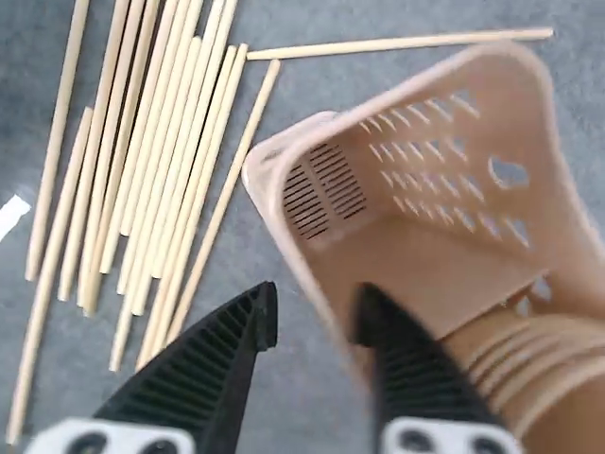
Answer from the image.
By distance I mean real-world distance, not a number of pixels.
spatial distance pixel (124, 302) to pixel (317, 245) = 11.7 centimetres
pixel (358, 59) ↔ pixel (197, 275) distance = 16.1 centimetres
depth separation pixel (124, 302) to pixel (339, 414) = 4.4 centimetres
estimated depth of pixel (341, 53) = 25.3 centimetres
